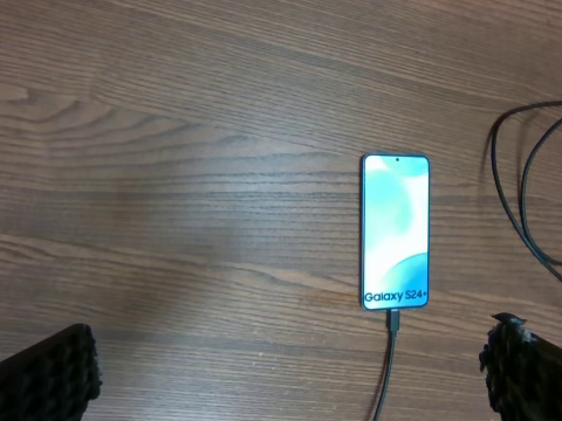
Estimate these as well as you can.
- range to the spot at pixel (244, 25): 14.1in
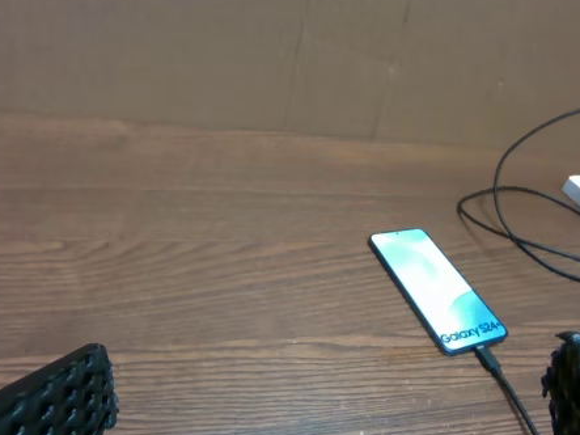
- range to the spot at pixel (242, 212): 19.0in
